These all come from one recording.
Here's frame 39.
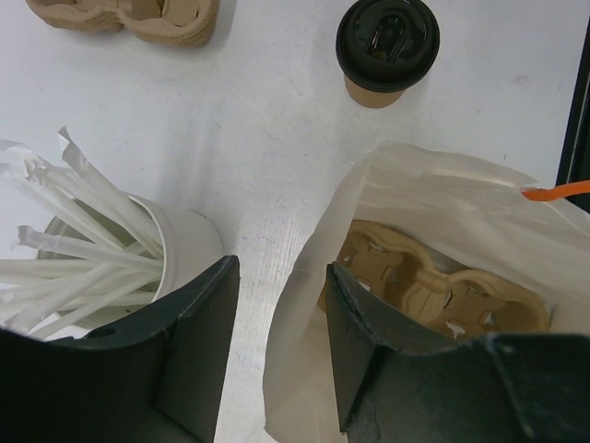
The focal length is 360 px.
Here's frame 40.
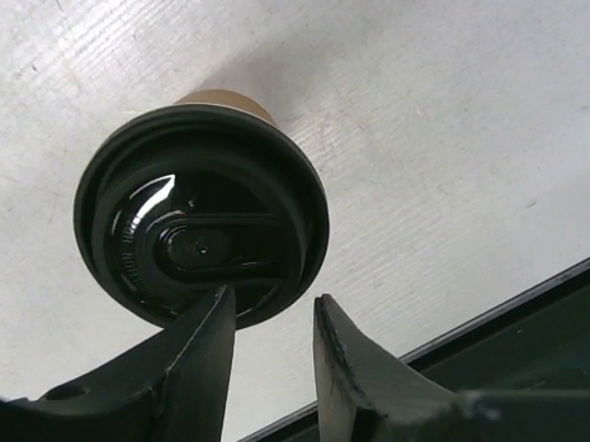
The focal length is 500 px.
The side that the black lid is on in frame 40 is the left.
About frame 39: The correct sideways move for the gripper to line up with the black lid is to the right.
